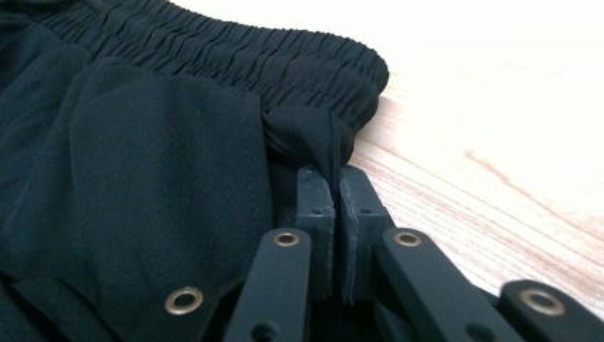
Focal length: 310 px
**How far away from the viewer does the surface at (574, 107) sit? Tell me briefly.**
It's 12.8 cm away.

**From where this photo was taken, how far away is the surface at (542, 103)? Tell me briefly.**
Somewhere near 13.2 cm.

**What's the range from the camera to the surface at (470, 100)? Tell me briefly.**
Depth: 13.8 cm.

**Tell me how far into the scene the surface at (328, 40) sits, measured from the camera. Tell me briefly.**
I'd estimate 15.9 cm.

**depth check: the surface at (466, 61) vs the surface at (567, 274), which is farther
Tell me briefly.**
I'd go with the surface at (466, 61).

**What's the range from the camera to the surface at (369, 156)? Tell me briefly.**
Roughly 11.9 cm.

